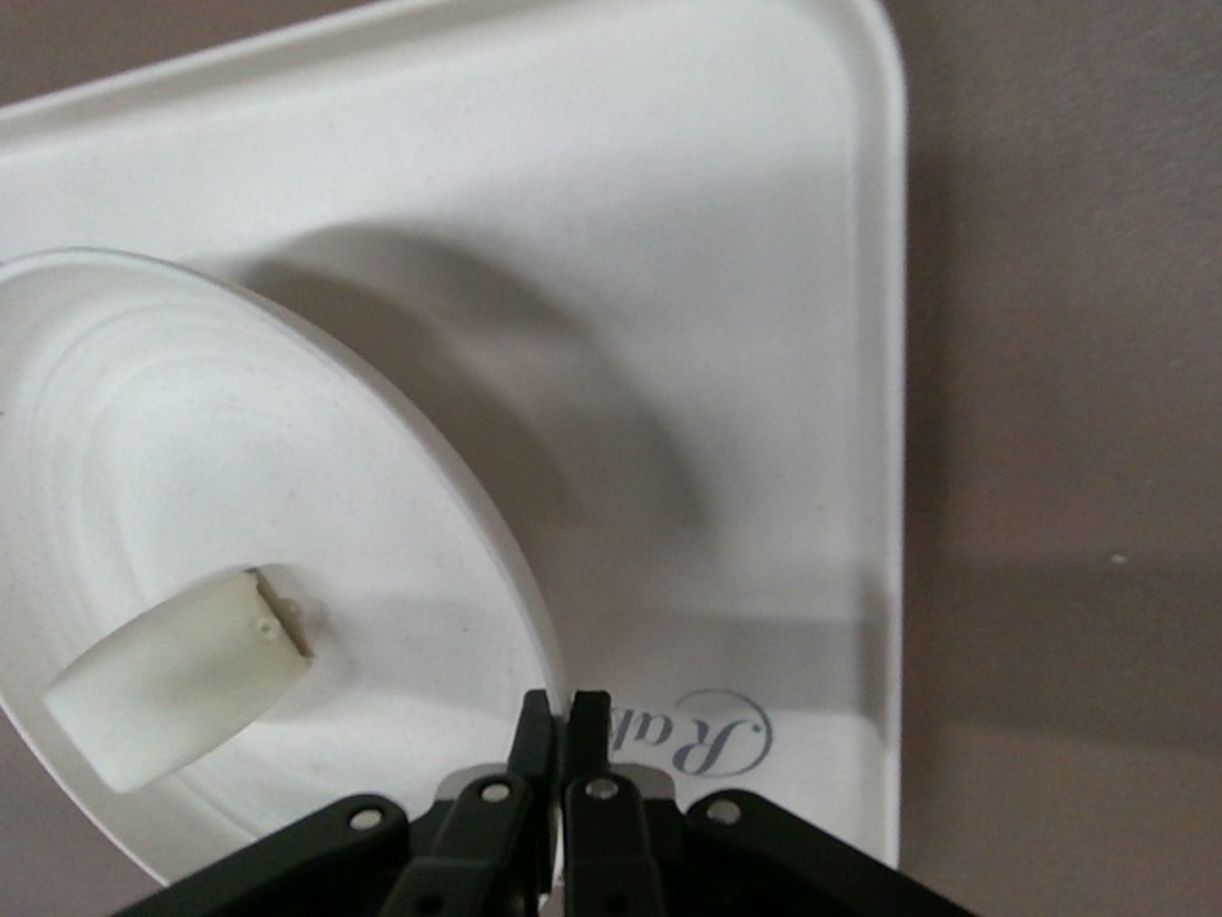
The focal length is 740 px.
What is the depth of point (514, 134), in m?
0.155
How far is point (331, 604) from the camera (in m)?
0.199
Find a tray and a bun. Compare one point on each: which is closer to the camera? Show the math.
Tray: pixel (764, 383), depth ≈ 15.2 cm
Bun: pixel (178, 673), depth ≈ 18.4 cm
Depths: 15.2 < 18.4
Closer: tray
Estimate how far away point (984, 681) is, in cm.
15.7
